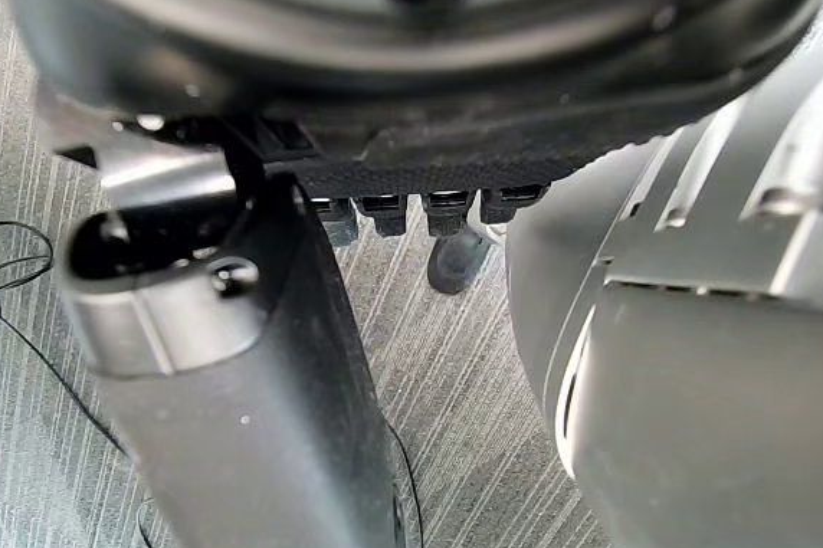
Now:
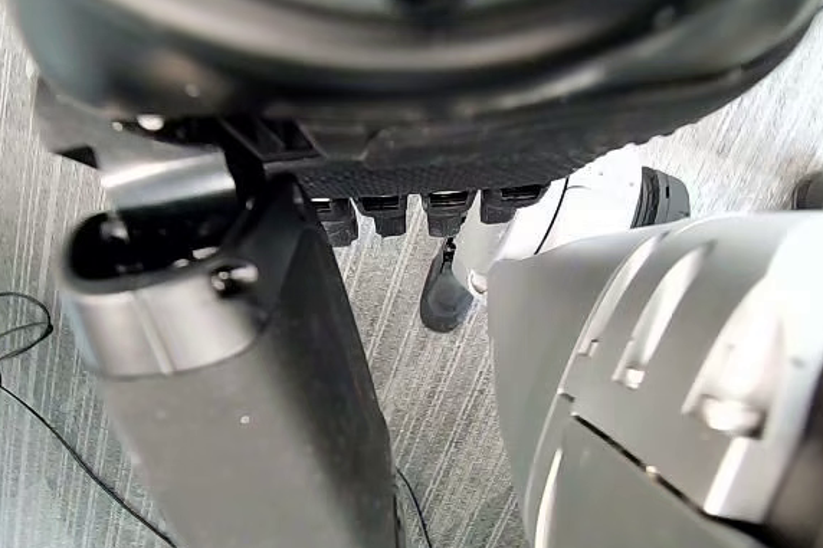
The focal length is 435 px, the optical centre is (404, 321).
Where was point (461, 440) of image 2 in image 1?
[457, 405]
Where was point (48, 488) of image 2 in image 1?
[43, 424]
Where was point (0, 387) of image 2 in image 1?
[0, 318]
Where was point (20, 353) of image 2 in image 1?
[21, 284]
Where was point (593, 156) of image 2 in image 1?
on the gripper
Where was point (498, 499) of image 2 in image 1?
[489, 465]
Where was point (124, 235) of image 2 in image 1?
on the gripper
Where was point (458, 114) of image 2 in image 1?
on the gripper
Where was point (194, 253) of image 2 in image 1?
on the gripper
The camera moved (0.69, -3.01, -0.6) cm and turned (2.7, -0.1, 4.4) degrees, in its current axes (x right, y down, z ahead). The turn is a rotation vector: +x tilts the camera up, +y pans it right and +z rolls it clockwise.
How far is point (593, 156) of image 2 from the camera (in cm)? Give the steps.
Same point in image 1: it moves with the camera, so can't triangulate
Depth by eye ≈ 6.5 cm
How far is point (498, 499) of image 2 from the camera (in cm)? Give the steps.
Same point in image 1: (489, 465)
Lens distortion: small
With the camera's turn undone = (489, 465) rotated by (-2.7, 0.1, -4.4) degrees = (503, 481)
Parallax in y = 481 - 499 = -18 px
Pixels from centre = 481 - 321 = 160 px
Depth = (focal length · move down - pixels from centre · move ahead) / parallax = (435 · (-3.01) - 160 · (-0.6)) / (-18) = (-1309.35 - (-96)) / (-18) = -1213.35 / (-18) = 67.4 cm
